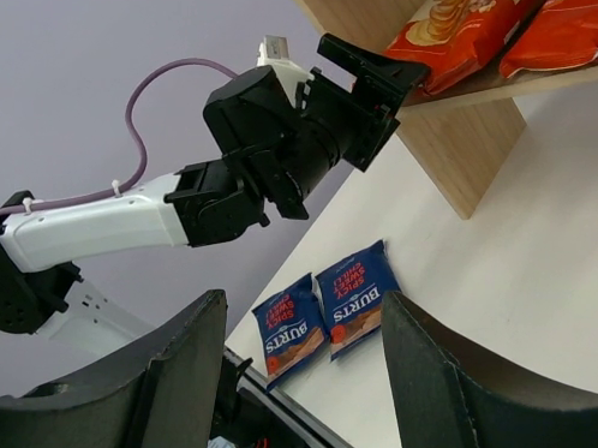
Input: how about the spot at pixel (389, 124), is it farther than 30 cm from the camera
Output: Yes.
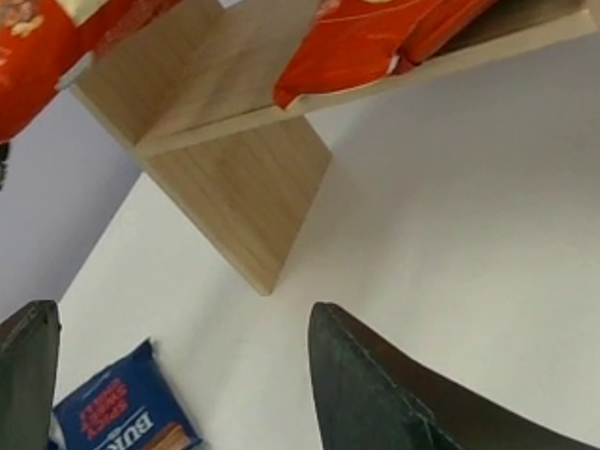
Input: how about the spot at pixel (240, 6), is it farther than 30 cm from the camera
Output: Yes.
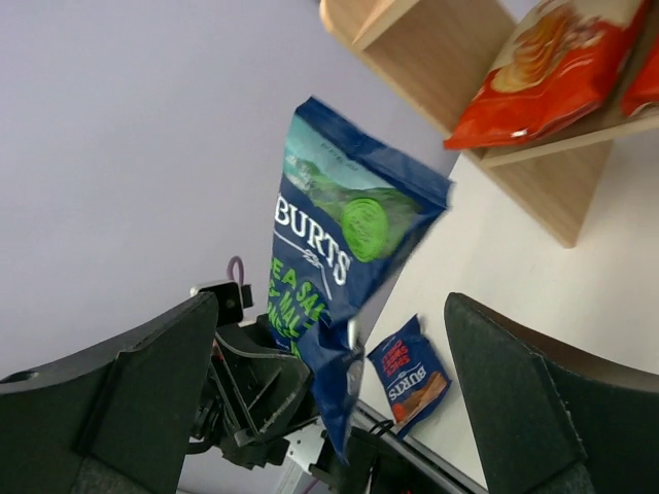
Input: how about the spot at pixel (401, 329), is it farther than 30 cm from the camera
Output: Yes.
